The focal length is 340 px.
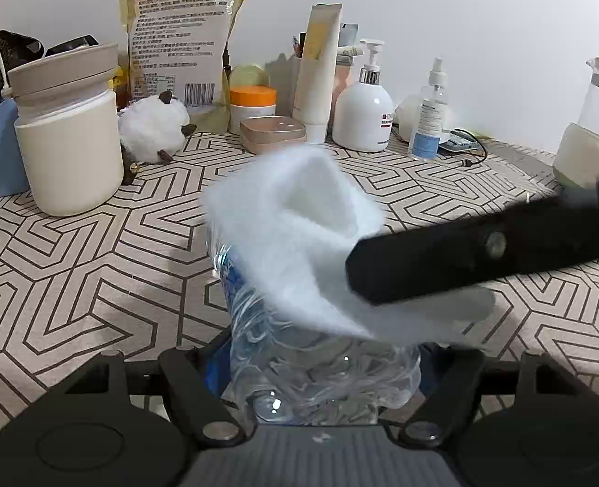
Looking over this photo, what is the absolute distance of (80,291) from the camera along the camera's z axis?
17.7 cm

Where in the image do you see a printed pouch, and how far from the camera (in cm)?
[182, 44], 35.5 cm

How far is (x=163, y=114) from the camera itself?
31.2 centimetres

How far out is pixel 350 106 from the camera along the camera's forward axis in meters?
0.388

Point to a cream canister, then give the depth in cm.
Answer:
(68, 150), 21.0 cm

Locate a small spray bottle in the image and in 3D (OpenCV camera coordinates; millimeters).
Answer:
(428, 118), at (155, -153, 378)

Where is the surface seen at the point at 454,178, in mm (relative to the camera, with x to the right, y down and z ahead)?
(184, -79, 376)

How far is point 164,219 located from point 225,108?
0.743 ft

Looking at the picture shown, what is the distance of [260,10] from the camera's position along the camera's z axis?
17.58 inches

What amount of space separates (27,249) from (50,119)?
0.098m

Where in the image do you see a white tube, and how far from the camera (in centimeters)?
(320, 72), 37.0 centimeters

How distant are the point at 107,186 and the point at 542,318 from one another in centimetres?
34.9

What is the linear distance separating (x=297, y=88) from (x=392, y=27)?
240 millimetres

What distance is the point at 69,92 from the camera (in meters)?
0.187

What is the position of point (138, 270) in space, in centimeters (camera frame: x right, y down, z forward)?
(-10.1, 1.6, 19.9)

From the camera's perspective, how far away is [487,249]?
6.9 cm

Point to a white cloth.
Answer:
[297, 247]

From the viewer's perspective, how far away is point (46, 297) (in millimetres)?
168

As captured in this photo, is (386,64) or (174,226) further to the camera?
(386,64)

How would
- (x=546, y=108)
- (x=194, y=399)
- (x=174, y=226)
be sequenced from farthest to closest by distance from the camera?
1. (x=546, y=108)
2. (x=174, y=226)
3. (x=194, y=399)

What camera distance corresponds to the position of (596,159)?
335mm

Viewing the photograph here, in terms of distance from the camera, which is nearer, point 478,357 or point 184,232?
point 478,357

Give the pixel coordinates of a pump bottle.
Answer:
[364, 109]
